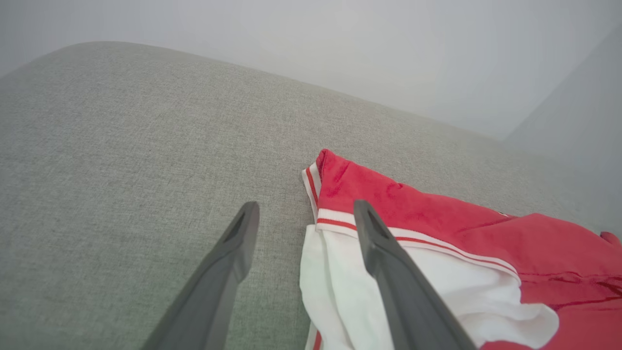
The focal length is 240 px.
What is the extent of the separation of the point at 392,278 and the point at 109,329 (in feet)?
0.48

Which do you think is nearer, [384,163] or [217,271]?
[217,271]

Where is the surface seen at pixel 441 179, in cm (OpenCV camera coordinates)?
(13.6, 1.2, 24.7)

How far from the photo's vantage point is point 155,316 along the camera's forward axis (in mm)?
126

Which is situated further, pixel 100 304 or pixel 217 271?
pixel 100 304

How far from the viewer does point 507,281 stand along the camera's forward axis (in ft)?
0.53

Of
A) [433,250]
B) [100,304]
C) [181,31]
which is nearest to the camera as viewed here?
[100,304]

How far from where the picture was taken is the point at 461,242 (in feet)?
0.62

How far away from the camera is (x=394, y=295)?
65mm

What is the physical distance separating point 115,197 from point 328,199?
148mm

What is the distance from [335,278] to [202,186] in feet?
0.38

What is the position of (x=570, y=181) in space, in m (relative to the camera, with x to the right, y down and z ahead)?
(0.363, 0.019, 0.316)

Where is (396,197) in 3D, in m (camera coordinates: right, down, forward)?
(0.070, 0.024, 0.195)

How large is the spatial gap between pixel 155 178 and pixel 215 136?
2.54 inches

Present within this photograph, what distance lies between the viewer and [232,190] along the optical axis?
18.6cm

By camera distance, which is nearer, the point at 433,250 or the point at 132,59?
the point at 433,250

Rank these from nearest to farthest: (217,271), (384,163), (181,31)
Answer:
(217,271) < (384,163) < (181,31)

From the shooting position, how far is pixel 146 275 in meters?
0.14

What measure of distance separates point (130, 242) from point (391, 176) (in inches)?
8.46

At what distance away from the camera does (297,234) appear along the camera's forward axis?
175 millimetres

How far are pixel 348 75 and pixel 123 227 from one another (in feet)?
1.73

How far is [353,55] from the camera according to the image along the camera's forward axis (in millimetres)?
528

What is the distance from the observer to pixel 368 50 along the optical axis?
1.713ft
